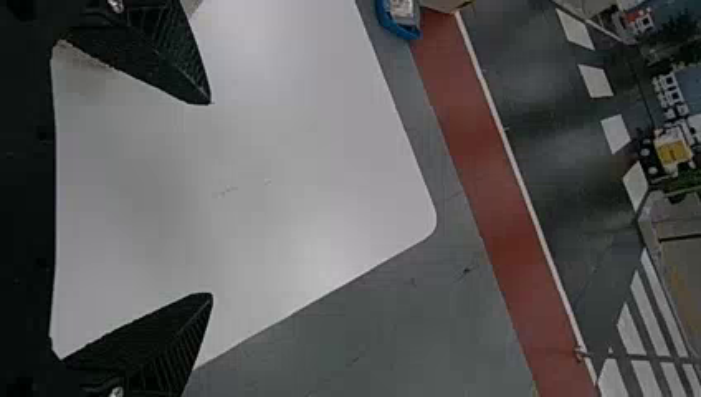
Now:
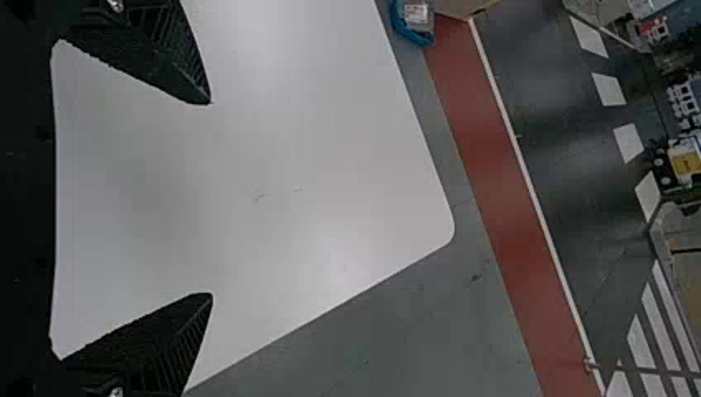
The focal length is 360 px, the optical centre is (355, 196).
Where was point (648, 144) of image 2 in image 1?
[635, 135]
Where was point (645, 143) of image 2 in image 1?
[632, 133]
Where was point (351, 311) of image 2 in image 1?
[341, 308]
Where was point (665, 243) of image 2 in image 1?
[653, 232]
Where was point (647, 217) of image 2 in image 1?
[635, 206]
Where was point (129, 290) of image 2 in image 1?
[81, 292]
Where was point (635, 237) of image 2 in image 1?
[624, 226]
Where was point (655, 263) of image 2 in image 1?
[643, 252]
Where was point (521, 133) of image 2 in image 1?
[509, 125]
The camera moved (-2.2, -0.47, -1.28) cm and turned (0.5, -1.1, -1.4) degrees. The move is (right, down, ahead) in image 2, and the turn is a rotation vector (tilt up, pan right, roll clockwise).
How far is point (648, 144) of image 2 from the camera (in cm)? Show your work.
Match in image 1: (635, 135)
Lens distortion: small
Without the rotation = (635, 135) rotated by (-0.5, 1.1, 1.4) degrees = (647, 144)
Disparity in x = 647 − 648 = -1 px, too small to triangulate
Estimated depth ≈ 717.1 cm
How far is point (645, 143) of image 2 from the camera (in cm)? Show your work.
Match in image 1: (632, 133)
Lens distortion: small
Without the rotation = (632, 133) rotated by (-0.5, 1.1, 1.4) degrees = (644, 142)
Disparity in x = 644 − 645 = -1 px, too small to triangulate
Estimated depth ≈ 701.5 cm
